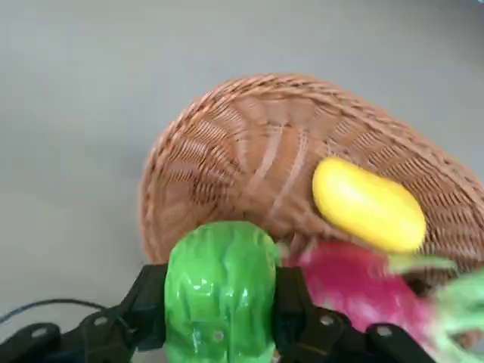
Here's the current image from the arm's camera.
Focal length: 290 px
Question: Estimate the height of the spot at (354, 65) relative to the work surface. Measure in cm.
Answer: ~0.0 centimeters

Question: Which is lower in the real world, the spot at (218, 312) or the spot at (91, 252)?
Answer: the spot at (91, 252)

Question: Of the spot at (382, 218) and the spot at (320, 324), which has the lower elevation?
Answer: the spot at (382, 218)

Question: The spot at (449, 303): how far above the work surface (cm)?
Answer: ~8.1 centimeters

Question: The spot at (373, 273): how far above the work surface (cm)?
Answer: ~9.6 centimeters

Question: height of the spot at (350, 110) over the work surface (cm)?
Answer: ~6.8 centimeters

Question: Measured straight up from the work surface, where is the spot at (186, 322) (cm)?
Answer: ~21.4 centimeters

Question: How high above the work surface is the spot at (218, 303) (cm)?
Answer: ~21.4 centimeters

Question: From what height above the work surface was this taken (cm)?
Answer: ~31.7 centimeters

